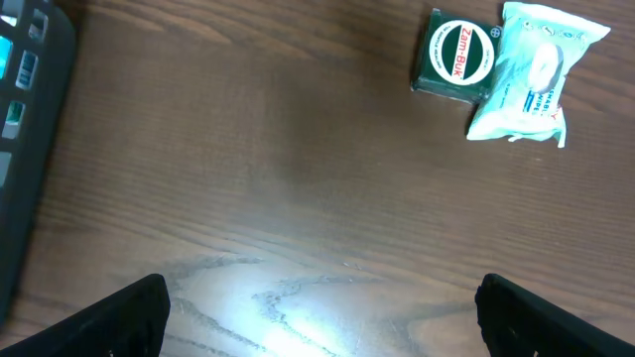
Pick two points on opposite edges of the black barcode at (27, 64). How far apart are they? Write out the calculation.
Physical size: about 2.5 cm
Edge pixels: (22, 87), (31, 52)
Apparent size = sqrt((31 - 22)^2 + (87 - 52)^2) = 36 px
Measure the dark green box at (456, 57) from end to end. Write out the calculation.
Physical size: about 6.5 cm
Edge pixels: (448, 96), (465, 19)
Apparent size = sqrt((465 - 448)^2 + (96 - 19)^2) = 79 px
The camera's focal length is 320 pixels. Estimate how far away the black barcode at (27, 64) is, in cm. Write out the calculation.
Depth = focal length * physical size / apparent size = 320 * 2.5 / 36 = 22.2 cm
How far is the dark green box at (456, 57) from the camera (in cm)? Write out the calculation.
Depth = focal length * physical size / apparent size = 320 * 6.5 / 79 = 26.3 cm
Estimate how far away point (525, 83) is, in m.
0.257
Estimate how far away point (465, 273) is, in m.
0.280
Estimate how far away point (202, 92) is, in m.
0.285
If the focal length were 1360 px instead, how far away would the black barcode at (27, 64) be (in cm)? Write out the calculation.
Depth = focal length * physical size / apparent size = 1360 * 2.5 / 36 = 94.4 cm
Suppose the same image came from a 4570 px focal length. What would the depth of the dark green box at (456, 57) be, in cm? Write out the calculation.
Depth = focal length * physical size / apparent size = 4570 * 6.5 / 79 = 376.0 cm
